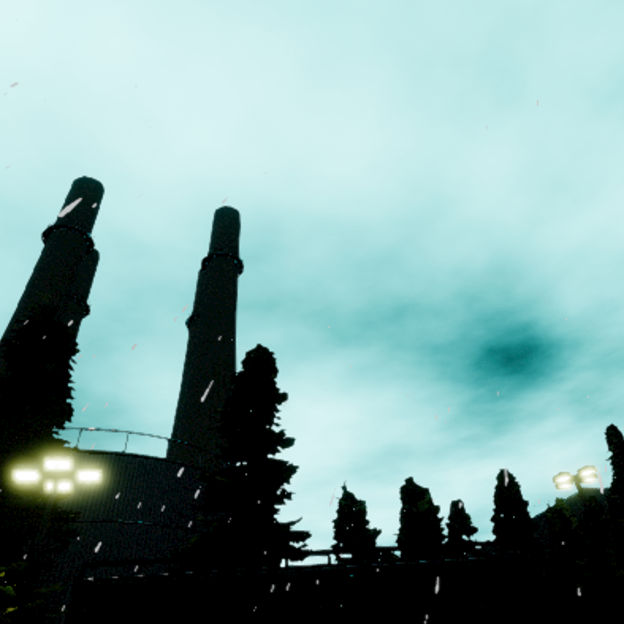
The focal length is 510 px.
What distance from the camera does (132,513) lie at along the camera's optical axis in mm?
25916

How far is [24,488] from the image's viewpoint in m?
22.3

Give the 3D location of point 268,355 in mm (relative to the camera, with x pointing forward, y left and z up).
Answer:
(27519, 2051, -2184)

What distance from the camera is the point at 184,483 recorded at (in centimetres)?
2827

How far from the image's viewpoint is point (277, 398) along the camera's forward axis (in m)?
27.0

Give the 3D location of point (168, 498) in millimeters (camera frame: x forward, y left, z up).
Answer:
(27318, 6709, -8966)

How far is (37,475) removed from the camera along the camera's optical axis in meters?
18.7

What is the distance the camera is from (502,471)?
135 feet

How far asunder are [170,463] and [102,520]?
3.94 meters

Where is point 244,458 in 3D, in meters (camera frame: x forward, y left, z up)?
(24.80, 2.84, -6.60)

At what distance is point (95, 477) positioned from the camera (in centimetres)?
1928

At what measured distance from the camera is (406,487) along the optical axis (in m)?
44.0

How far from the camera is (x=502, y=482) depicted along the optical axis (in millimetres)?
40057
